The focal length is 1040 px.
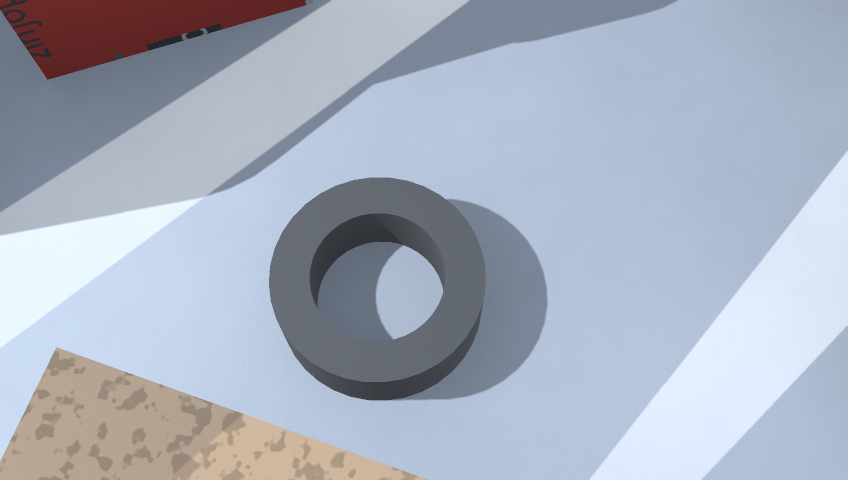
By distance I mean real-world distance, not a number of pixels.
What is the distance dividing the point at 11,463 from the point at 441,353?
0.12 metres

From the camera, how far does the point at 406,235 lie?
0.855ft

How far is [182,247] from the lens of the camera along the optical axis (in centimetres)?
26.8

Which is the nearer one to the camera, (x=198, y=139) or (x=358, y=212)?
(x=358, y=212)

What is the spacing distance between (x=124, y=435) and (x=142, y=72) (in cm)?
17.6

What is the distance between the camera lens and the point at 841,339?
258 millimetres

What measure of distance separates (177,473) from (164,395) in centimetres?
1.0

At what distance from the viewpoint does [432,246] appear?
25.3cm

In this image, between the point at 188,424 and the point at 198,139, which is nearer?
the point at 188,424

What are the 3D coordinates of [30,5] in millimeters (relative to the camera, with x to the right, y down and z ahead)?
(-97, -58, 256)

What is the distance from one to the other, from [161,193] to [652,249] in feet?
0.42

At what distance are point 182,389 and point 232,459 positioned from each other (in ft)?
0.43

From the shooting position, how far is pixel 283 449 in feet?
0.43

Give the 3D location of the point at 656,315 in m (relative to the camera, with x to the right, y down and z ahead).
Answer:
(0.058, 0.019, 0.261)

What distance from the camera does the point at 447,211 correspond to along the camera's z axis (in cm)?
25.1

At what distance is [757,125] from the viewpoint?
28.0cm

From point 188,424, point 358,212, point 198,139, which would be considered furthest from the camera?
point 198,139

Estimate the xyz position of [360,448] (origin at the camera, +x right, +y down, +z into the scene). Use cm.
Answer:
(-1.5, 5.0, 24.9)

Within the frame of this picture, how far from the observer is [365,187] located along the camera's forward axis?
25.3cm

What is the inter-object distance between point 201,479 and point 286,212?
148 mm

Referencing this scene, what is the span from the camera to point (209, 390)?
0.26 m

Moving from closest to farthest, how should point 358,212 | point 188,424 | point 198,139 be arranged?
point 188,424
point 358,212
point 198,139
